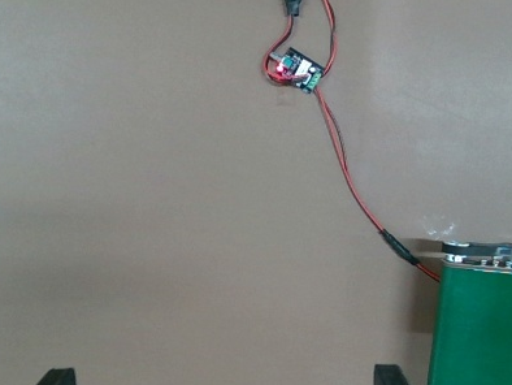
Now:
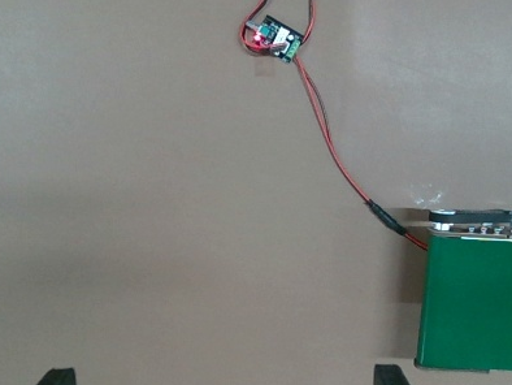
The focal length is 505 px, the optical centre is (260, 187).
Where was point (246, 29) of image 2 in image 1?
[269, 60]
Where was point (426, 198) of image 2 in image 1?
[439, 229]
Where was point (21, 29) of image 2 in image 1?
[52, 51]
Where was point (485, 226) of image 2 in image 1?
[496, 260]
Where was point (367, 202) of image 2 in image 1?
[380, 231]
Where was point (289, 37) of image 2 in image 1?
[310, 69]
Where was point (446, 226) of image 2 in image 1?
[459, 258]
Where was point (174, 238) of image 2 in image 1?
[190, 260]
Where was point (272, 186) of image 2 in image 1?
[288, 213]
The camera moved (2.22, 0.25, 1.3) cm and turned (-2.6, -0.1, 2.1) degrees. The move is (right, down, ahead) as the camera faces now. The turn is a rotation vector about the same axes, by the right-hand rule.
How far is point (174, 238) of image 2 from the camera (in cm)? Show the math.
Match in image 1: (190, 260)
Lens distortion: small
Without the rotation = (190, 260) rotated by (2.6, 0.1, -2.1) degrees = (194, 239)
Parallax in x = 194 - 174 = 20 px
Pixels from centre = 194 - 260 = -66 px
Depth = (focal length × move right - pixels from centre × move ahead) / parallax = (505 × 2.22 - (-66) × 1.3) / 20 = (1121.1 - (-85.8)) / 20 = 1206.9 / 20 = 60.3 cm
